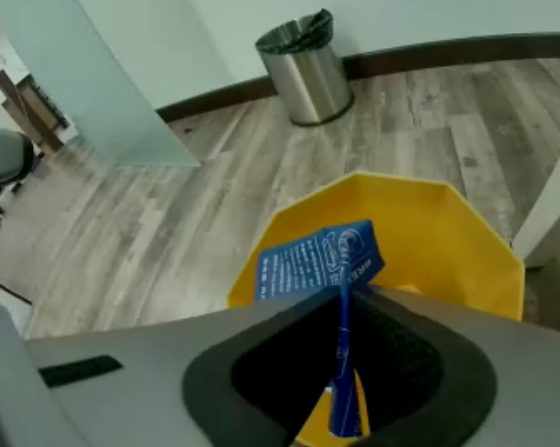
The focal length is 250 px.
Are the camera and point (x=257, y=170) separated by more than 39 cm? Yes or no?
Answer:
yes
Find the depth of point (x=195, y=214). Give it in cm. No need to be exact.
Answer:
approximately 80 cm
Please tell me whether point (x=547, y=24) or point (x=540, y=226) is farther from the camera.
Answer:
point (x=547, y=24)
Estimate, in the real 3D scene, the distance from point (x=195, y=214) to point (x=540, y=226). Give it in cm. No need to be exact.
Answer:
approximately 84 cm
